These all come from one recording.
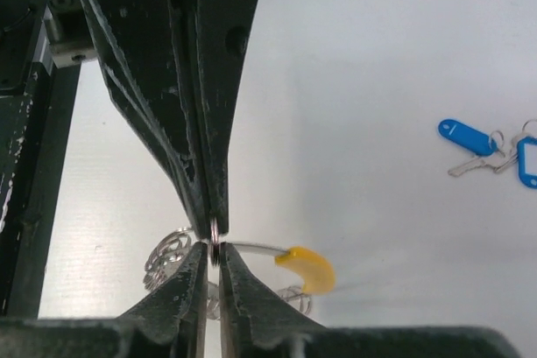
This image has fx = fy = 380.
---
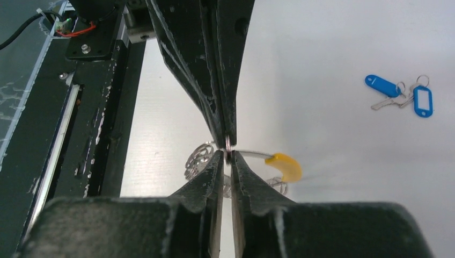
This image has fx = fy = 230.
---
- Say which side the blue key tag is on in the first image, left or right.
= right
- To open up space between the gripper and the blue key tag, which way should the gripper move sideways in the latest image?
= left
